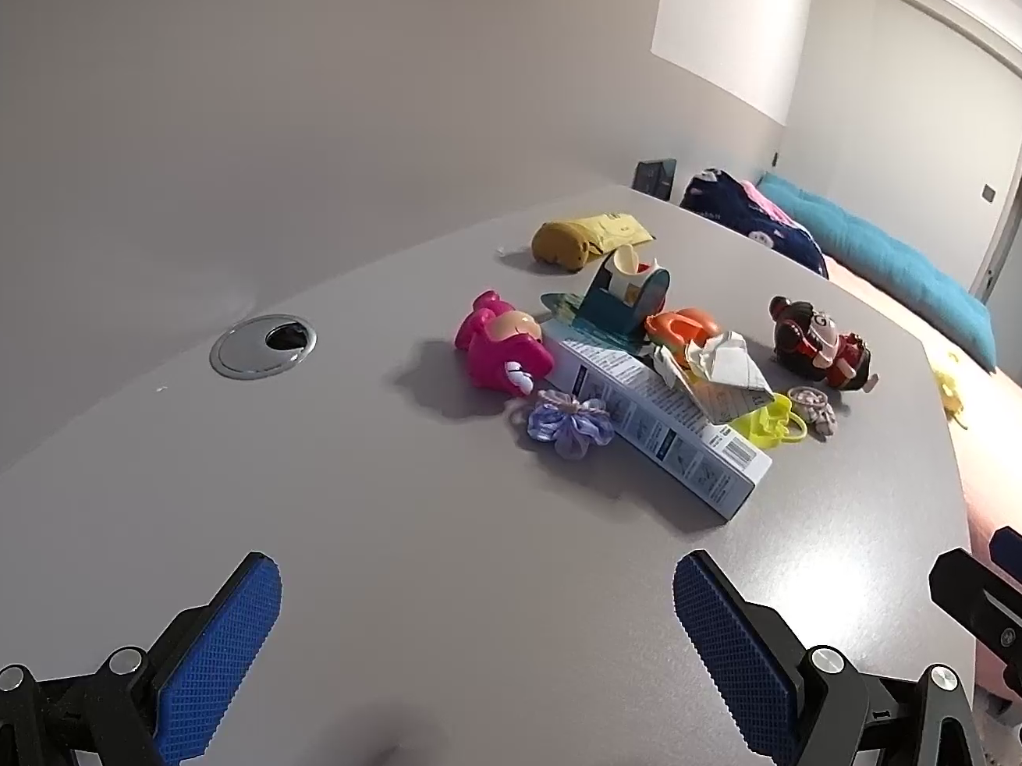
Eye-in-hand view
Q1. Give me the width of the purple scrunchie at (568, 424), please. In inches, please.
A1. 1.1 inches.

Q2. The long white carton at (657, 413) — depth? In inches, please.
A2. 8.6 inches.

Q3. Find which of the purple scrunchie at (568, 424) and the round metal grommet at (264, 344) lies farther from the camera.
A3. The round metal grommet.

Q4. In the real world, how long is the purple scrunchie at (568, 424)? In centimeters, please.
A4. 4.4 centimeters.

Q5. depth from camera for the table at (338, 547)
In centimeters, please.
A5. 18.1 centimeters.

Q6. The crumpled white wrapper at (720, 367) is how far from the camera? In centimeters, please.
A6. 20.4 centimeters.

